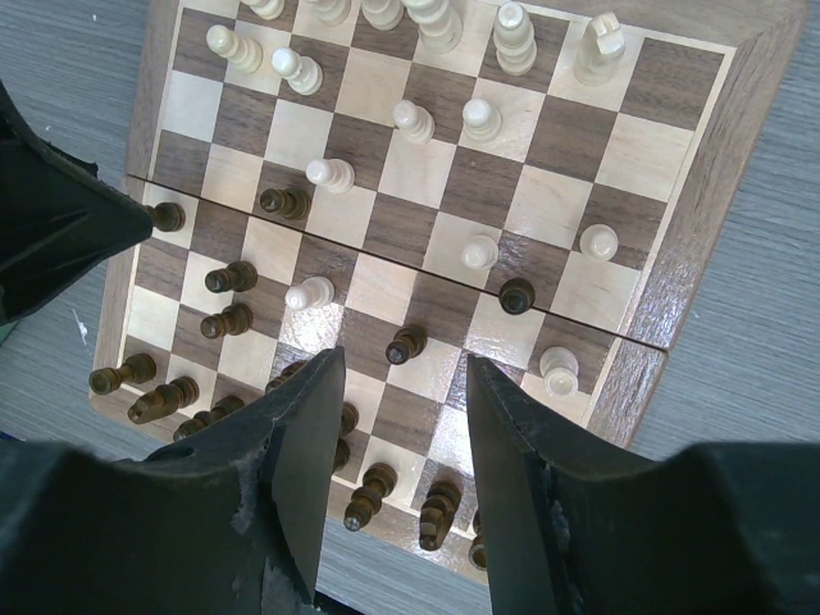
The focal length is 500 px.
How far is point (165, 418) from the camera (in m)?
0.29
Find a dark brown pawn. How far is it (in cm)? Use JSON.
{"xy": [137, 370], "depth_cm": 27.3}
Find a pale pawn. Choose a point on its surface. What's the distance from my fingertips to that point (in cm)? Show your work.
Where the fingertips would meet: at (402, 367), depth ≈ 14.9 cm
Pale pawn: at (244, 51), depth ≈ 22.8 cm
Ahead = object depth - fingertip depth = 22.8 - 14.9 = 7.9 cm
Right of the fingertips ≈ -7.4 cm
Down from the fingertips ≈ -13.5 cm
Distance = √(ahead² + right² + down²) = √(7.9² + (-7.4)² + (-13.5)²) = 17.3 cm
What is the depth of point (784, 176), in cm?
21.5
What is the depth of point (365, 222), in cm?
23.8
